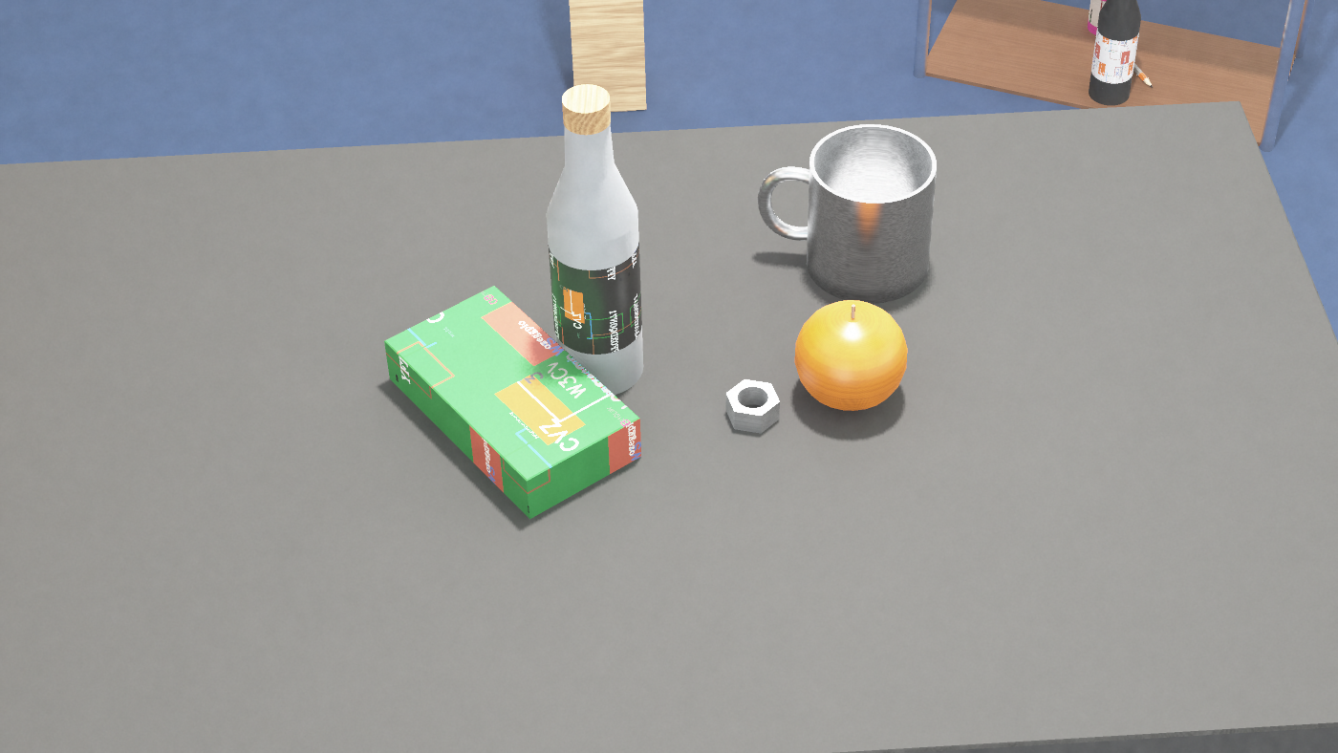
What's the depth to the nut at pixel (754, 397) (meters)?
1.52 m
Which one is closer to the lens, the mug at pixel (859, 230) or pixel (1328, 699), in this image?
pixel (1328, 699)
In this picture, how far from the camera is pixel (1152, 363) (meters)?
1.54 m
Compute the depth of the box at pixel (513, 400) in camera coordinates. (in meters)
1.48 m
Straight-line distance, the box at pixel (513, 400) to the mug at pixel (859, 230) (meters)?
0.27 m
